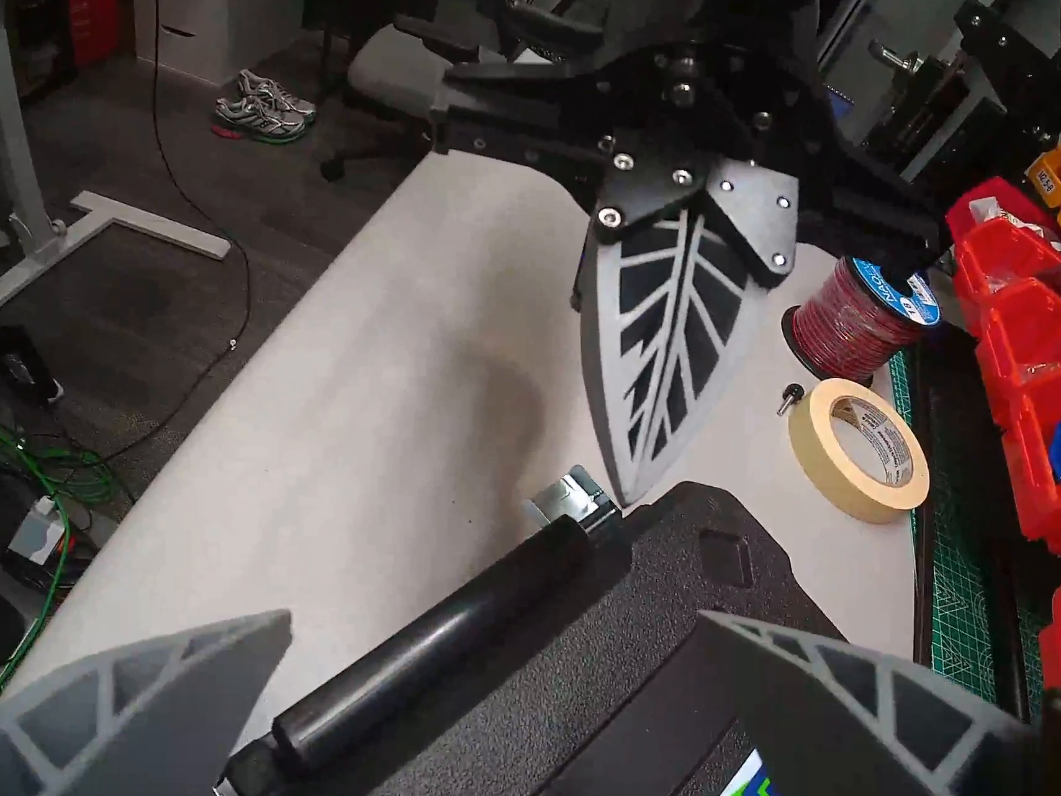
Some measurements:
Query: What is the real-world size of the handle at its longest? Use inches. Number only.
Result: 4.5
Query: How wide is the handle, for grasping purposes? Use inches. Number only.
Result: 0.7
Query: Could you estimate how far the handle is from the camera? Use inches. Number only.
Result: 6.8
